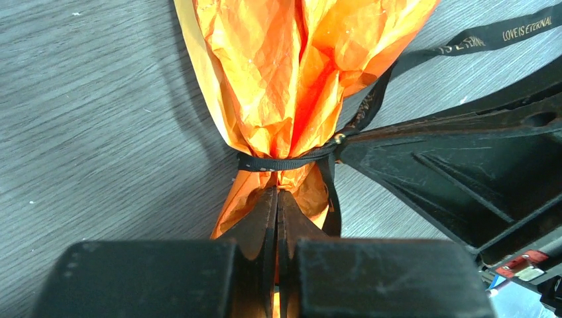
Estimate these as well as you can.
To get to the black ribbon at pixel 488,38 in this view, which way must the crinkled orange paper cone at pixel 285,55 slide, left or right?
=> right
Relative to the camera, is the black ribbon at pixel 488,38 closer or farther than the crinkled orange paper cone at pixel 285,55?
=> farther
